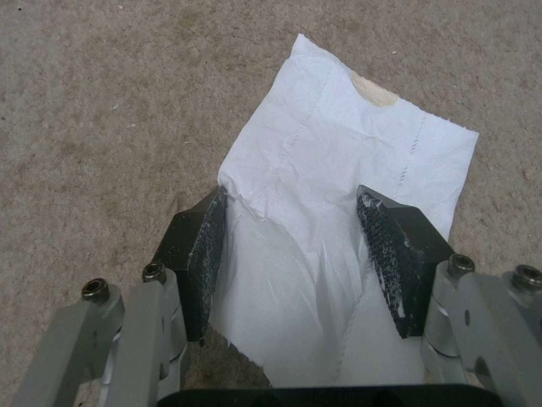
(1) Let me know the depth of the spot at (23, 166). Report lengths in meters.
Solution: approximately 0.155 meters
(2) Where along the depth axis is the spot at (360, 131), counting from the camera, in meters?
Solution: approximately 0.140 meters
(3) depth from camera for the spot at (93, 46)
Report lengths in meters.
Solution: approximately 0.174 meters
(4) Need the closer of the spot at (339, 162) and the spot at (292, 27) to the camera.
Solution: the spot at (339, 162)
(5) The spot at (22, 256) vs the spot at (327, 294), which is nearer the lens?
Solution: the spot at (327, 294)
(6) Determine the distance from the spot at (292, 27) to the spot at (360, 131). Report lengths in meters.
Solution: approximately 0.071 meters
